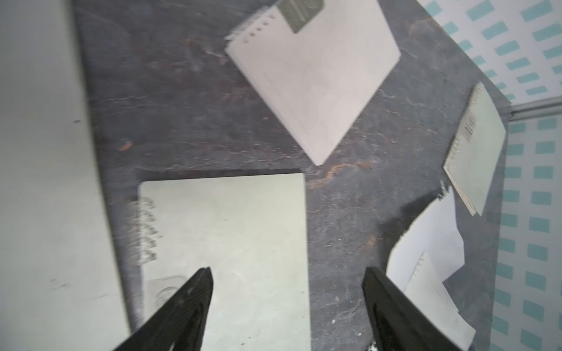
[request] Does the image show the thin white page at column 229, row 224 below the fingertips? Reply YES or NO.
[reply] NO.
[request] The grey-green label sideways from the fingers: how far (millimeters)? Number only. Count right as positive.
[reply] +18
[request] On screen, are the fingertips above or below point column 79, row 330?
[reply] Above.
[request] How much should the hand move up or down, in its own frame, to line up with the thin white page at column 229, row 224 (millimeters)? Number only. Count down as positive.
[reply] +40
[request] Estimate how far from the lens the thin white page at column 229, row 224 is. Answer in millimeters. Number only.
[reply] 187
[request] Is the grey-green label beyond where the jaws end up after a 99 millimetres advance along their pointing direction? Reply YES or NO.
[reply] YES.
